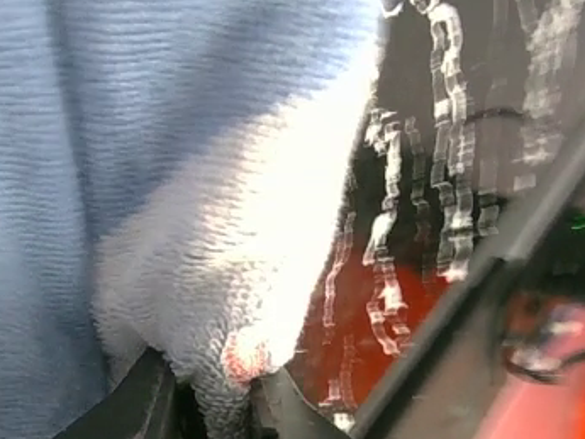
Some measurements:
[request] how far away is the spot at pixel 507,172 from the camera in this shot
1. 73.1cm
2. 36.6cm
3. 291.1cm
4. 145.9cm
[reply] 2
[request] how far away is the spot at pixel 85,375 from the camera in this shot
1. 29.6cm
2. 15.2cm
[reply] 2
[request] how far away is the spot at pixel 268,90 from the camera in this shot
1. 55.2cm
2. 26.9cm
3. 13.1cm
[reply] 3
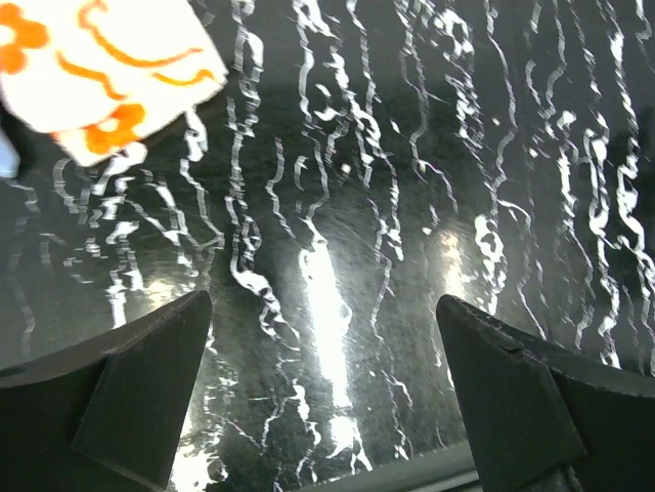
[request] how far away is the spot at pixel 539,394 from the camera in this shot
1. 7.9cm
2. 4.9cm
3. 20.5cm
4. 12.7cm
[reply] 1
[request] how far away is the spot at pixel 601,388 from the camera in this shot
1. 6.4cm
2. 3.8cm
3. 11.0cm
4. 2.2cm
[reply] 1
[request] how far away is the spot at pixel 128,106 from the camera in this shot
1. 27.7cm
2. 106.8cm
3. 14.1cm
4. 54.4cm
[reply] 1
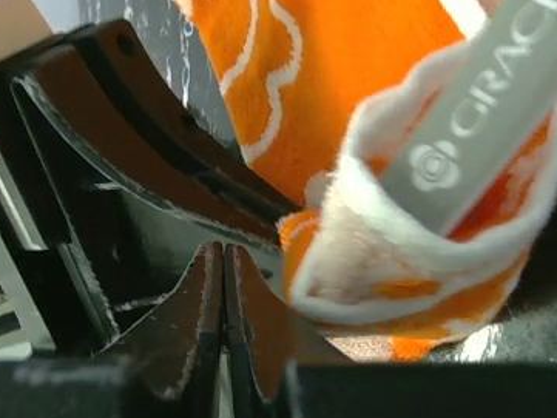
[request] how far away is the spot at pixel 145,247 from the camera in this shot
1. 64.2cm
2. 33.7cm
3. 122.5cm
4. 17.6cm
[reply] 4
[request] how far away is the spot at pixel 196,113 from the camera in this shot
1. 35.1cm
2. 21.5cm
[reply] 1
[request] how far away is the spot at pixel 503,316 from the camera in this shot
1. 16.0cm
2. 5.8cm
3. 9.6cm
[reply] 1
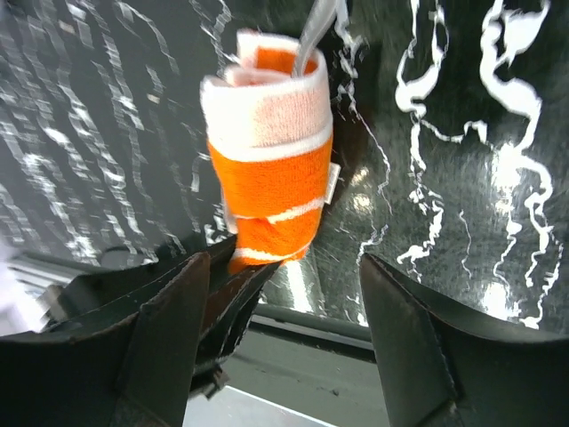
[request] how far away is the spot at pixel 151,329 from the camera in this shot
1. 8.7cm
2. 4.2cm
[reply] 1
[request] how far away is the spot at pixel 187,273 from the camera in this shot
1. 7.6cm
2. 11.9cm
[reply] 2
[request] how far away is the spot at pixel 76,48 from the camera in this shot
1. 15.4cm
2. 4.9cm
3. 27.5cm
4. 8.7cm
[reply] 3
